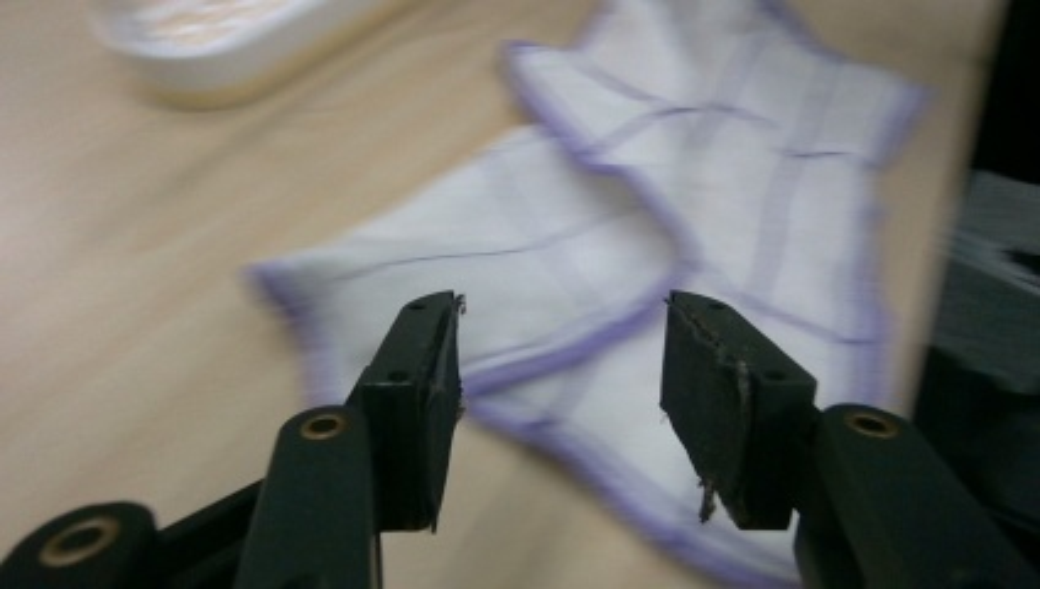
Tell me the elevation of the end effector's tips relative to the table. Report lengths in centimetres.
approx. 5.5 cm

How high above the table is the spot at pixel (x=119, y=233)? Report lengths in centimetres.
approx. 0.0 cm

